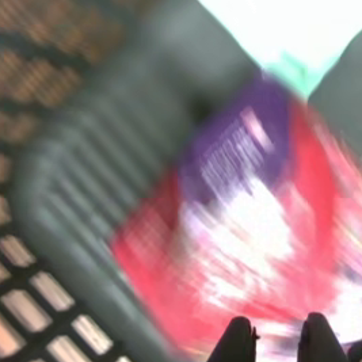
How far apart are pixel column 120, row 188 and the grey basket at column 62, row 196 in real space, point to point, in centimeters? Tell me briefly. Somewhere around 3.8 centimeters.
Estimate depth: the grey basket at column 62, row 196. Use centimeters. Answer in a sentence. That's 29.8 centimeters.
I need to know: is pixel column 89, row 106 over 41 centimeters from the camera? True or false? False
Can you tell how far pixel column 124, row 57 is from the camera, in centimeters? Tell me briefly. Approximately 26.7 centimeters.
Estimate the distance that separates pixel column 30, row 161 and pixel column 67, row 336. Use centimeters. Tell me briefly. Straight line: 10.8 centimeters.
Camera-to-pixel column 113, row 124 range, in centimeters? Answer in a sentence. Pixel column 113, row 124 sits about 28.2 centimeters away.
